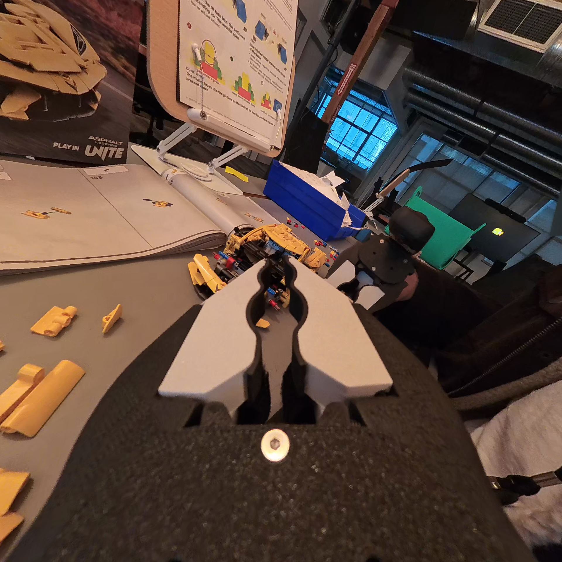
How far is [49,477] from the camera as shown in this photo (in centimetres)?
11.7

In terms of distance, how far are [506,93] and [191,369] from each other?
624.0cm

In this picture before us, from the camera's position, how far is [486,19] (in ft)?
7.87

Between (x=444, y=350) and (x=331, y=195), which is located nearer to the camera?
(x=444, y=350)

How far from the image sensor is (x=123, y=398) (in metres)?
0.06

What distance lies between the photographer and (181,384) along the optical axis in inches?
2.58

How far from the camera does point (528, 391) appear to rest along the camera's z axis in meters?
0.26

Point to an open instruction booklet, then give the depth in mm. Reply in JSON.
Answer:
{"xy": [91, 219], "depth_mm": 267}

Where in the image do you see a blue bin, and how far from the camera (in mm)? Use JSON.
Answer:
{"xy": [301, 203], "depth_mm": 681}

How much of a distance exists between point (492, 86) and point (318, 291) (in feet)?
20.23

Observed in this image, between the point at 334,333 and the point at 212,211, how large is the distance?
1.167ft

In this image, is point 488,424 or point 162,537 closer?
point 162,537

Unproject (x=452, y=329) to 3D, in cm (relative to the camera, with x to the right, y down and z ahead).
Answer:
(28.4, 8.0, 39.1)

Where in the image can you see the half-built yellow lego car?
(270, 246)

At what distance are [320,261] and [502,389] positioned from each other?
28.7 centimetres

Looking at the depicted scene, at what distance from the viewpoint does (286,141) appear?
85.8 centimetres

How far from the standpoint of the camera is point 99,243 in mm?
245

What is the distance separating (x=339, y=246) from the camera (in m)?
0.70

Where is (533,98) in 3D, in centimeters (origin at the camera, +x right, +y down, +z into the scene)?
(395.9, -286.6, 370.2)

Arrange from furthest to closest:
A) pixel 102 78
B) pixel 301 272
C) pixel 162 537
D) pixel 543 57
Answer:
1. pixel 543 57
2. pixel 102 78
3. pixel 301 272
4. pixel 162 537
